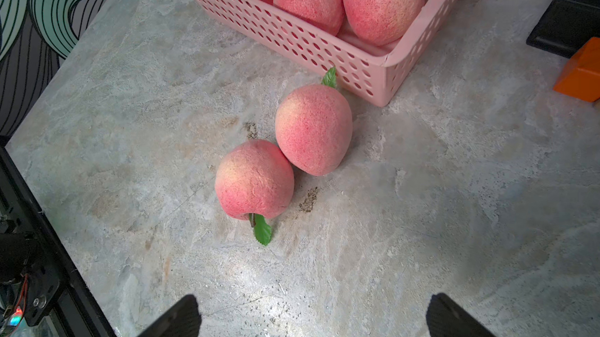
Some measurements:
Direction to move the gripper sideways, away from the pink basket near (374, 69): left.
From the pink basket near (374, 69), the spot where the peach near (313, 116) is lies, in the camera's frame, 4.8 cm to the left, 3.3 cm down and 0.8 cm forward.
